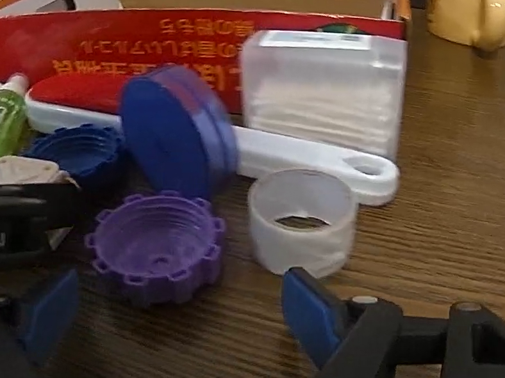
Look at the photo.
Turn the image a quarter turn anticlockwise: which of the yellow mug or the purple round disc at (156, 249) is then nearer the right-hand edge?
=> The purple round disc.
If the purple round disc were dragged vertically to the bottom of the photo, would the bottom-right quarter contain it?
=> No.
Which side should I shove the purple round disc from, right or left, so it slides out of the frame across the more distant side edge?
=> Left.
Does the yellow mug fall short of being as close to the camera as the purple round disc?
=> Yes.
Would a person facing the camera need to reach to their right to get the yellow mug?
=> No.
